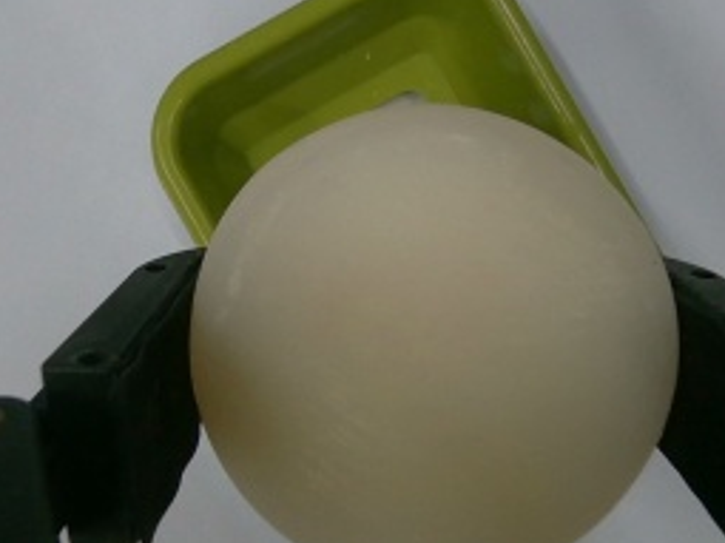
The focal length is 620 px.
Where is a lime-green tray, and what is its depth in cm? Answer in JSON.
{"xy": [413, 29], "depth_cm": 16.2}
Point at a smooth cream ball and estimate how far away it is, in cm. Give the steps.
Pixel: (436, 314)
Opposite edges: (191, 342), (675, 342)
Size in pixels = 675 − 191 = 484 px
True size ≈ 6.1 cm
Distance = focal length × true size / size in pixels = 620 × 6.1 / 484 = 7.8 cm
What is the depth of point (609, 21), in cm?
17.4
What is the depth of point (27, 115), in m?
0.180
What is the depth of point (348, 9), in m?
0.146
